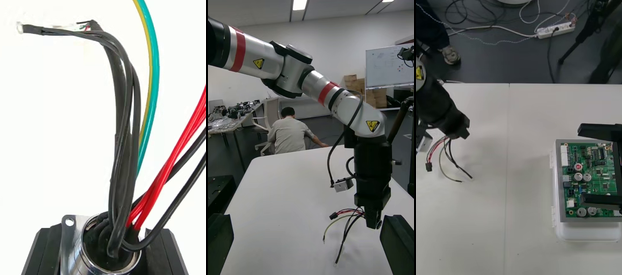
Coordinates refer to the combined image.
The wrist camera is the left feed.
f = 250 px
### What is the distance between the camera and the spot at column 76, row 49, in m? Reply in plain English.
Along the camera's viewing axis, the spot at column 76, row 49 is 0.176m out.

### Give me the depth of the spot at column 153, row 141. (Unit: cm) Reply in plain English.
The camera sees the spot at column 153, row 141 at a depth of 19.6cm.

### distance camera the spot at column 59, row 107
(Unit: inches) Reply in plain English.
The estimated depth of the spot at column 59, row 107 from the camera is 8.1in.

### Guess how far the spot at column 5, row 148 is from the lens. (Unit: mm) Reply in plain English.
From where the picture was taken, the spot at column 5, row 148 is about 246mm away.

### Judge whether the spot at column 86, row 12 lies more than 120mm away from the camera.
Yes.

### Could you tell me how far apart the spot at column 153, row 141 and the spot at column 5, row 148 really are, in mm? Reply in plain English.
A string stretched from the spot at column 153, row 141 to the spot at column 5, row 148 would measure 145mm.

